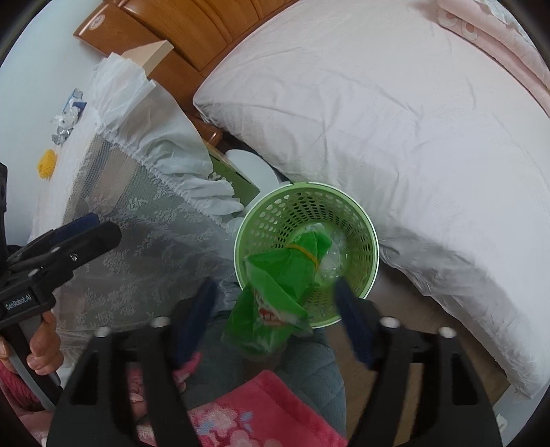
Find the distance between pixel (245, 210) and the camera.
Options: 47.5cm | 27.9cm | 16.4cm | 9.6cm
47.5cm
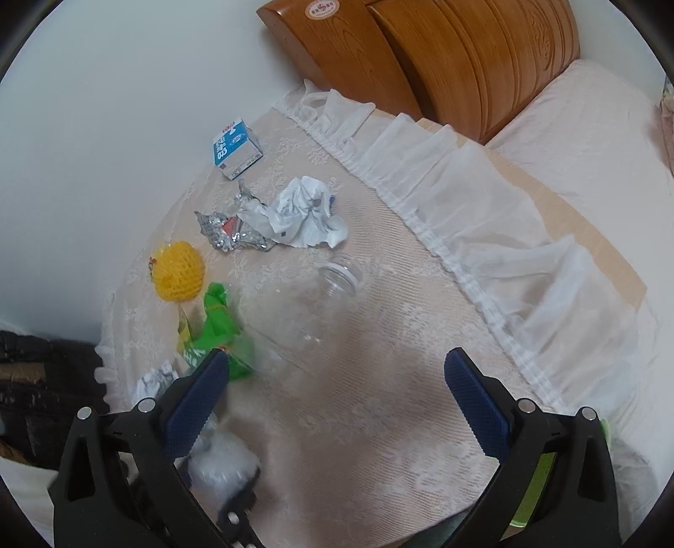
Find the distance between pixel (202, 191) and the camera.
Options: 38.4cm | 12.9cm | 26.7cm | 18.5cm
38.4cm
